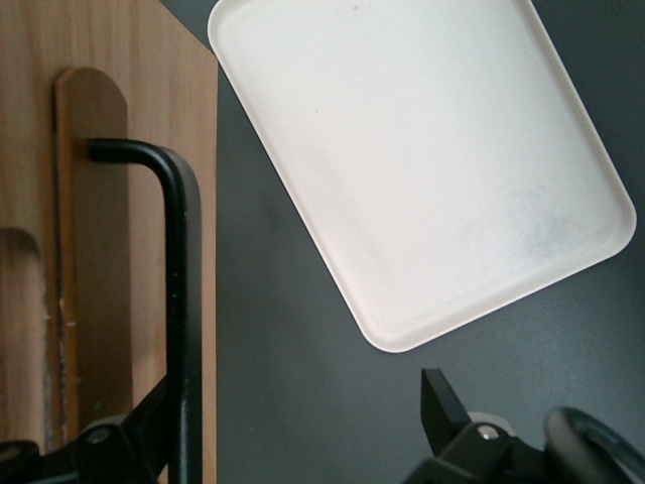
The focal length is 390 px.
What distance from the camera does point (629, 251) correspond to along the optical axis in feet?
1.15

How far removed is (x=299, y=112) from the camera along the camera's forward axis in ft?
1.23

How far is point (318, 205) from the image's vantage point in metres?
0.38

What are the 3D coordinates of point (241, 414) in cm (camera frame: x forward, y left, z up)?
(41.7, 9.3, -18.6)

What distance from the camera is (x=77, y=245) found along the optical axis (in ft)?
0.41

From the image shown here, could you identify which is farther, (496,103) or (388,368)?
(388,368)

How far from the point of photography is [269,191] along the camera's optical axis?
387 mm

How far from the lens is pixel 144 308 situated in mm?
162

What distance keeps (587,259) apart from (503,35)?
0.22 metres

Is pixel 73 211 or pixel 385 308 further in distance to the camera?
pixel 385 308

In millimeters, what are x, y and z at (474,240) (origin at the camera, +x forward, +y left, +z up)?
(368, -139, 2)

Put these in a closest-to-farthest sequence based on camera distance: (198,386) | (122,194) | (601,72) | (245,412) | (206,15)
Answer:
(198,386) < (122,194) < (601,72) < (206,15) < (245,412)

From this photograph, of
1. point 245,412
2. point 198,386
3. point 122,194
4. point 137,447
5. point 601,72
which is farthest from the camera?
point 245,412

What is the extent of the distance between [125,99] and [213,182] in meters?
0.09

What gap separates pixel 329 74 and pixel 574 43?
219 millimetres

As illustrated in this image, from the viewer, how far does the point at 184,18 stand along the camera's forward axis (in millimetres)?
378

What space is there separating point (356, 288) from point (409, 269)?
55mm

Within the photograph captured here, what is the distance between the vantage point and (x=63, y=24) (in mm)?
128

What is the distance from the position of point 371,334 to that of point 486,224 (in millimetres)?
153

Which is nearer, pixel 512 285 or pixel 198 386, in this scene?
pixel 198 386

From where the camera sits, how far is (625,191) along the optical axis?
1.115ft

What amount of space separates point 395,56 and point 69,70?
29.8 centimetres

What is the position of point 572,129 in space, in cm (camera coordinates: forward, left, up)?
(34.6, -22.1, 10.1)
